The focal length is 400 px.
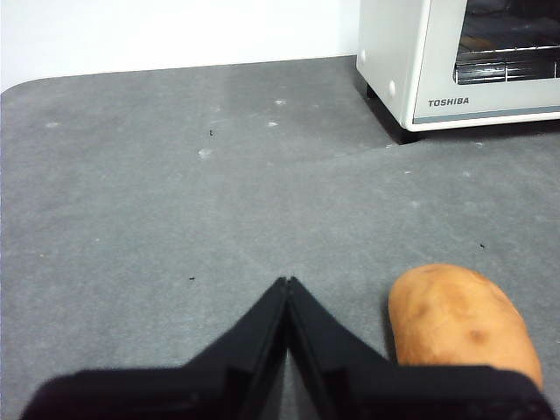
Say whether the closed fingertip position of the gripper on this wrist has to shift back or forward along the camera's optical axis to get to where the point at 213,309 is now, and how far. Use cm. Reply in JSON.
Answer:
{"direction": "forward", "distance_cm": 14.7}

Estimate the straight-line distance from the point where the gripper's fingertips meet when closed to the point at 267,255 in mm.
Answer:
189

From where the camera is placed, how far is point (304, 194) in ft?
1.234

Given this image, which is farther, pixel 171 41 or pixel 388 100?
pixel 171 41

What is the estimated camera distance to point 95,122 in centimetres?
53.2

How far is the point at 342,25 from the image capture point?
0.707 metres

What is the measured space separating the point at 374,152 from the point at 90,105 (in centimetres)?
41.8

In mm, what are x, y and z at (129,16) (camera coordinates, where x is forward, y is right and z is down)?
(657, -258, -320)

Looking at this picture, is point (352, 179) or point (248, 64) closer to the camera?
point (352, 179)

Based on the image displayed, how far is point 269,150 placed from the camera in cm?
44.9

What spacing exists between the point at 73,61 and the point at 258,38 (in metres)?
0.321

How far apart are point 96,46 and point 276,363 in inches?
28.74

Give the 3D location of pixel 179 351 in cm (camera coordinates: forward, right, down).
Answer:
(24.6, -6.6, 8.7)

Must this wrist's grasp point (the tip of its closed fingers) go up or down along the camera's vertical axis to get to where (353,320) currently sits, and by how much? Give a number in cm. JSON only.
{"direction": "down", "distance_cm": 4.2}

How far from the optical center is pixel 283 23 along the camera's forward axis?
692mm

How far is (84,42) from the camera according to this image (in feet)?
2.200

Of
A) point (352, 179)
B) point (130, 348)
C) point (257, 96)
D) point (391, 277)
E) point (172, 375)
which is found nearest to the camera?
point (172, 375)

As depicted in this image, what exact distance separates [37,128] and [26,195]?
0.175 meters

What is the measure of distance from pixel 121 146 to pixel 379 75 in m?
0.318

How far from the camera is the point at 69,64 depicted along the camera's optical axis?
0.688 m

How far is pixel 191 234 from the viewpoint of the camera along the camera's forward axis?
33.6cm

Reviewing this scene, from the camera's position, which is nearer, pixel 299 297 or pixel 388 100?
pixel 299 297

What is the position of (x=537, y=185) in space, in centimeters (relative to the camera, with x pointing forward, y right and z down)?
(37.1, 23.3, -2.4)

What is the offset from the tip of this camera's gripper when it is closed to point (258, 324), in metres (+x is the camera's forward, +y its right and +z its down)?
(-0.027, -0.008, -0.002)

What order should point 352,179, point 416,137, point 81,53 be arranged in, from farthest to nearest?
point 81,53 → point 416,137 → point 352,179

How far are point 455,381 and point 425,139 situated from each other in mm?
434

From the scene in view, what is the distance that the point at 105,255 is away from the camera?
319mm
